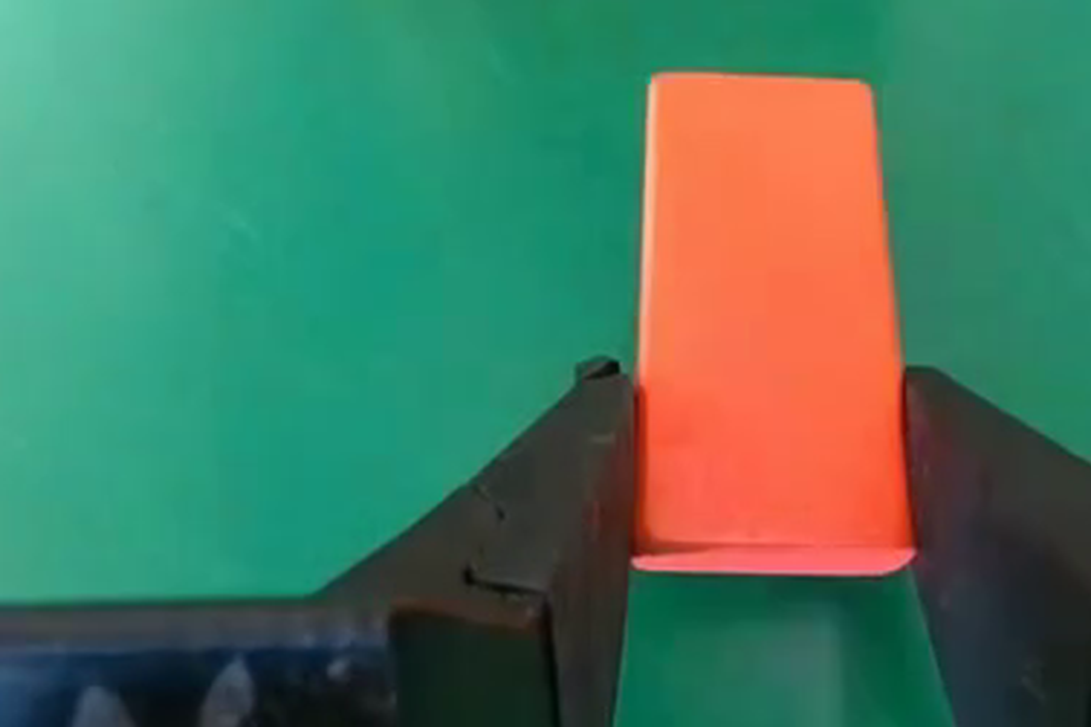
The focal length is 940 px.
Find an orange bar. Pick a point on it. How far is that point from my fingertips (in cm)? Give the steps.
Where the fingertips would meet: pixel (769, 407), depth ≈ 11.0 cm
Orange bar: pixel (768, 354), depth ≈ 10.3 cm
Ahead = object depth − fingertip depth = 10.3 − 11.0 = -0.7 cm
Right of the fingertips ≈ -0.1 cm
Down from the fingertips ≈ -0.7 cm
Total distance = √(ahead² + right² + down²) = √((-0.7)² + (-0.1)² + (-0.7)²) = 1.0 cm
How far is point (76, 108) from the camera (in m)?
0.15
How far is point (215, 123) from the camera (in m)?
0.15
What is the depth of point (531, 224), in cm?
14.0
